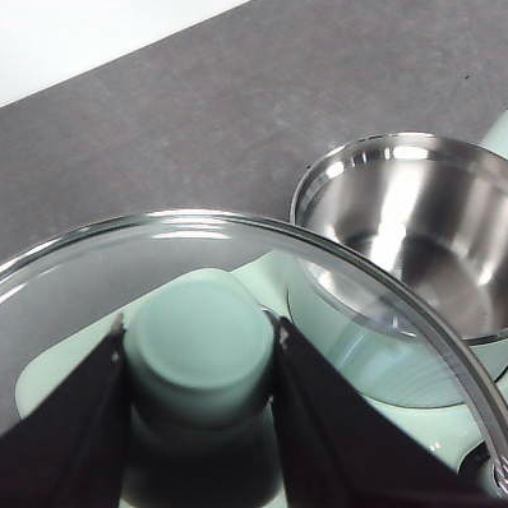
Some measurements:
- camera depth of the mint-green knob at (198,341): 10 cm
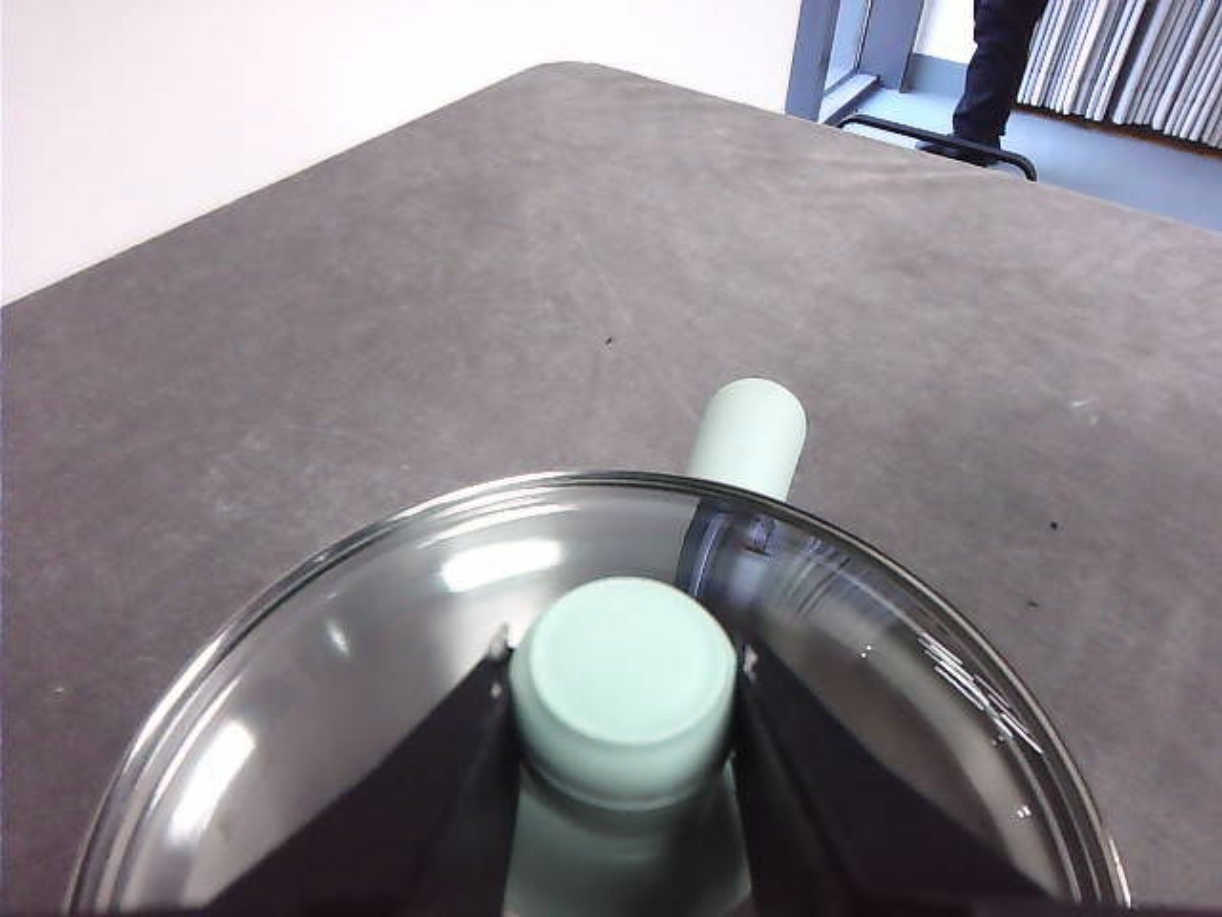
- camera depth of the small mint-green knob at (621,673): 10 cm
